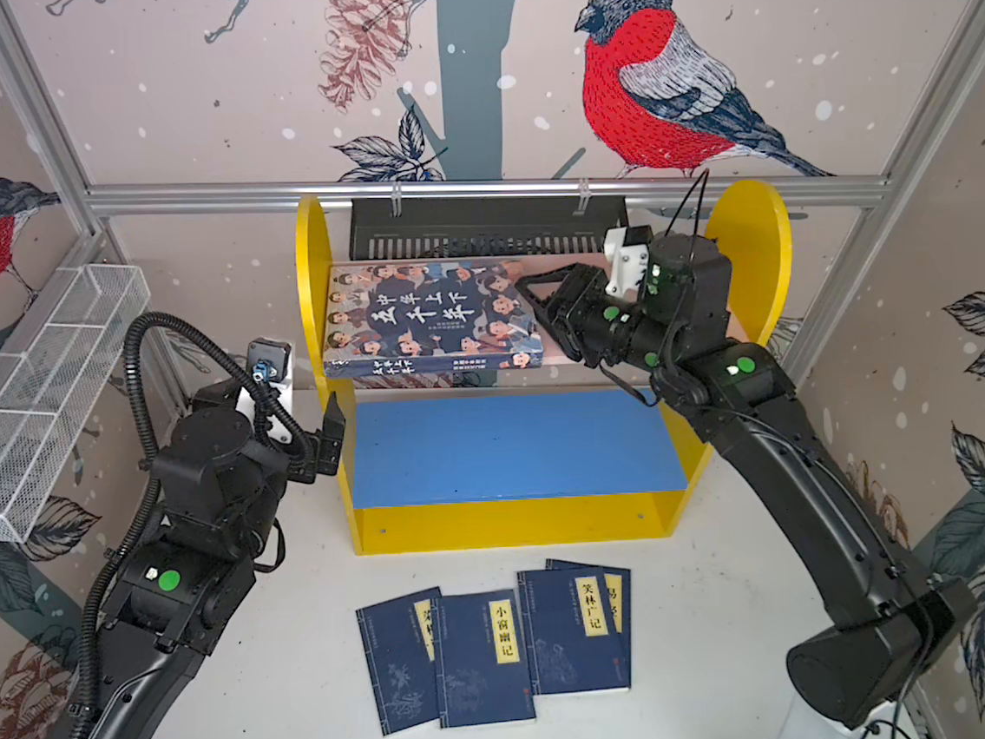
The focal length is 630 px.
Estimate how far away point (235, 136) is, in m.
0.904
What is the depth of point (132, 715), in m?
0.416
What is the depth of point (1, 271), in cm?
80.8
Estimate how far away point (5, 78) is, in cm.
79.9
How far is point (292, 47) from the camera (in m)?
0.818
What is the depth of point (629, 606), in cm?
93.3
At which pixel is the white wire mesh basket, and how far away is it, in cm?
(3, 478), 71.5 cm
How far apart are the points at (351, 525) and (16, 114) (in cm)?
70.5
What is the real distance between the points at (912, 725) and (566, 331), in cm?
72.8
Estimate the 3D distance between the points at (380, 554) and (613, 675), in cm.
38.2
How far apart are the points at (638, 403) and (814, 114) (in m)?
0.588
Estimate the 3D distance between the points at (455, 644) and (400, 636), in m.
0.083
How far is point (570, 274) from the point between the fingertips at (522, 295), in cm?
8.6
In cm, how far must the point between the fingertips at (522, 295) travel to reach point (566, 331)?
10.0
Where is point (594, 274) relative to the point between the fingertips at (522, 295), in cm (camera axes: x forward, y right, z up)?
-9.6, 5.9, -0.3
